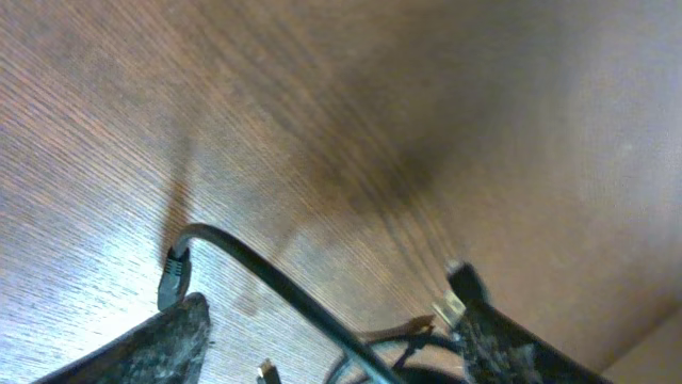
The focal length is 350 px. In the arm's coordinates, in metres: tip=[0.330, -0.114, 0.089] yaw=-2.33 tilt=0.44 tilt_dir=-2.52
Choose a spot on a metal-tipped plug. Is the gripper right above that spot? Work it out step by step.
Metal-tipped plug: pixel (174, 284)
Spot straight below the gripper: (255, 164)
Error right in the picture ≈ -0.053 m
Error up in the picture ≈ -0.061 m
Picture right, in the arm's axes = (cos(yaw), sin(yaw)) = (cos(-2.33), sin(-2.33)) = (-0.688, -0.725)
Picture up, in the arm's axes = (-sin(yaw), cos(yaw)) = (0.725, -0.688)
Move = error right × picture right + error up × picture up = -0.053 × (-0.688, -0.725) + (-0.061) × (0.725, -0.688) = (-0.008, 0.080) m
New position = tip + move = (0.330, -0.114) + (-0.008, 0.080) = (0.322, -0.034) m
Distance to move = √((-0.008)² + 0.080²) = 0.080 m
Lined up (within 0.02 m)? 0.080 ≥ 0.02, so no
